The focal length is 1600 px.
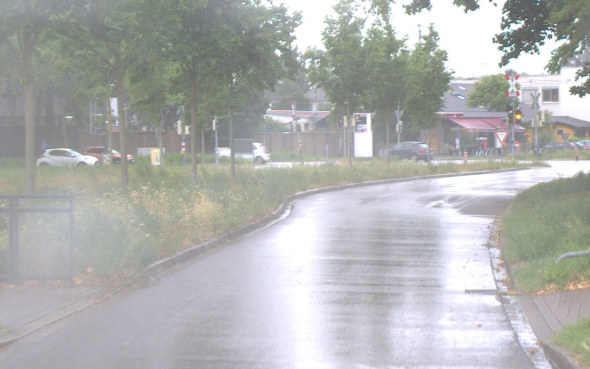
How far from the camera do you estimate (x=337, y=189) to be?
48711mm

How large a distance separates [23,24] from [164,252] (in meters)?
3.85

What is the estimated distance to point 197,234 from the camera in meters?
22.1

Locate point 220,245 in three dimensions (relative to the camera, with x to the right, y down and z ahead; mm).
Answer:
(-1040, 841, 22252)

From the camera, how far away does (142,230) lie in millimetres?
19233

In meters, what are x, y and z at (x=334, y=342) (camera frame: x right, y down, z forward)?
(0.32, 1.24, 12.67)

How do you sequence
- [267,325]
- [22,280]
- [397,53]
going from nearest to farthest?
1. [267,325]
2. [22,280]
3. [397,53]

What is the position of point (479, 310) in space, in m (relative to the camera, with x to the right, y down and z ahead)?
(1.75, 1.19, 15.22)

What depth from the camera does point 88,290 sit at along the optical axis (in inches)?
641

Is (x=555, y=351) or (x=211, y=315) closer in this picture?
(x=555, y=351)

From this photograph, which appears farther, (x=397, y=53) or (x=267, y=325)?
(x=397, y=53)

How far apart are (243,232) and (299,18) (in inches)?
624

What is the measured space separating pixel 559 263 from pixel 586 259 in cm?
107

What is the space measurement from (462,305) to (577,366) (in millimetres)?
5034

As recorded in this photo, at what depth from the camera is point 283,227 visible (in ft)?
91.5

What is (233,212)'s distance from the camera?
24.4 m

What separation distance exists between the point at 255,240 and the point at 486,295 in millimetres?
8236

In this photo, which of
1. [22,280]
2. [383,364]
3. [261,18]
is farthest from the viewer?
[261,18]

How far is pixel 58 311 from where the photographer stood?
47.2 ft

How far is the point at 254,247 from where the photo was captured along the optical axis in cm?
2292

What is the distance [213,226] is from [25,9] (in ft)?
16.4

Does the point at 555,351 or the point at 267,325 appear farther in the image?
the point at 267,325

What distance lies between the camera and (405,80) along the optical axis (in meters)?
65.9
